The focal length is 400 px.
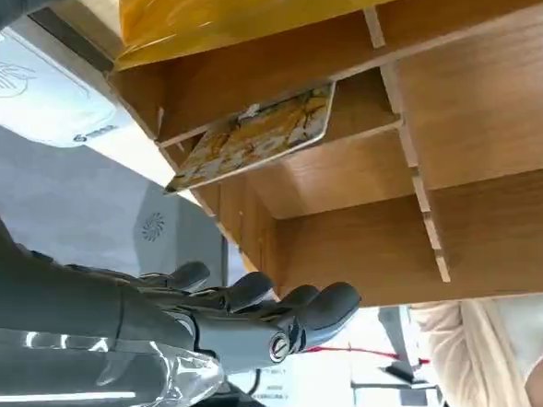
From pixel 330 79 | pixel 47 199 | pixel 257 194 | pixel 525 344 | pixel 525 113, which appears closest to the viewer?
pixel 330 79

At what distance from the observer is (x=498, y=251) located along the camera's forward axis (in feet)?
0.681

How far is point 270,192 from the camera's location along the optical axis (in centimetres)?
24.9

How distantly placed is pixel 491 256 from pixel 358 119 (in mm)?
112

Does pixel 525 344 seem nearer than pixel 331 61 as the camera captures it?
No

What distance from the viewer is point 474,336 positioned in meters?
0.764

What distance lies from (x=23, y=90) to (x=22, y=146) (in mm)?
1822

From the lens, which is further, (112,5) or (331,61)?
(112,5)

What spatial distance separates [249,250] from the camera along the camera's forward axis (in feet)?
0.749

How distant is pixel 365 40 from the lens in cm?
13.4

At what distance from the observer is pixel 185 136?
0.542 feet

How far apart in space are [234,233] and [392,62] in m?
0.121

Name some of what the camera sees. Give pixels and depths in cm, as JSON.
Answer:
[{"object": "yellow patterned card", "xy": [255, 133], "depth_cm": 13.1}, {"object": "wave logo", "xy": [7, 80], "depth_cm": 20.1}]

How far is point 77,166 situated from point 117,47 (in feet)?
6.289

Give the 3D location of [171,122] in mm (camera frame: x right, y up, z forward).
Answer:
(-44, 35, 170)

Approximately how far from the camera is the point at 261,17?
127mm

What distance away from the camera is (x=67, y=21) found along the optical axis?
0.651 ft

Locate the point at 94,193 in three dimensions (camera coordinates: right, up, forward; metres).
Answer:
(-1.031, 0.056, 2.244)
